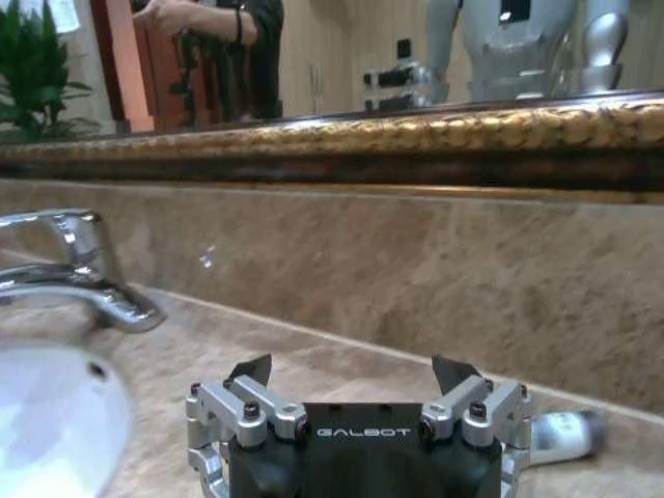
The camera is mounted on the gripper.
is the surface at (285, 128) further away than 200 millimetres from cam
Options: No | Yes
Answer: Yes
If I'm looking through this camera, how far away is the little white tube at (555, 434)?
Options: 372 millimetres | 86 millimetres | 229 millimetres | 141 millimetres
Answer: 229 millimetres
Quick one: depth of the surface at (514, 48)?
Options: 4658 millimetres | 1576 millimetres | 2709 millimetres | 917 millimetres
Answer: 917 millimetres
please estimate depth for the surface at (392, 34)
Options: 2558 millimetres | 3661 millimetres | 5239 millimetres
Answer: 2558 millimetres
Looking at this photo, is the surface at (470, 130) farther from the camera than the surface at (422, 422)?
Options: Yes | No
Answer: Yes
